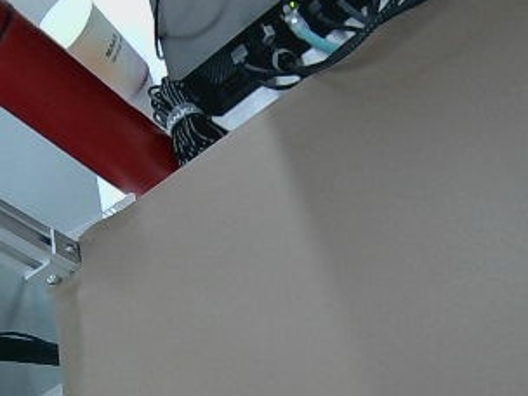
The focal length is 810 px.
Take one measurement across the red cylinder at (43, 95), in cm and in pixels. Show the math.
True span ≈ 6.0 cm
Edges: (23, 120), (74, 59)
Apparent span = √((74 − 23)² + (120 − 59)²) = 80 px
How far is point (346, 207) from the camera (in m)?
0.497
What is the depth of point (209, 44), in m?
0.652
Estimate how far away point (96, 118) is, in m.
0.632
